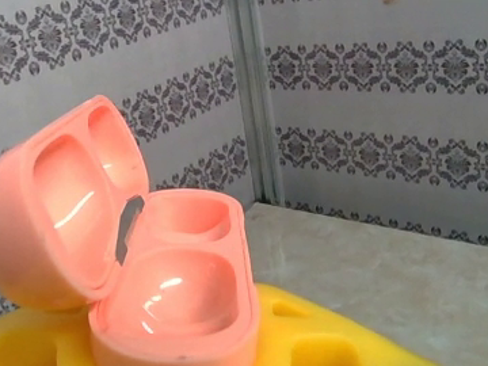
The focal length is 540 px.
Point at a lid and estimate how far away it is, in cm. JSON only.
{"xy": [42, 210], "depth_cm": 5.9}
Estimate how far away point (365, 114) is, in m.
0.76
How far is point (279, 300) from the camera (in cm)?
7.7
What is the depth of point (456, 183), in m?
0.71
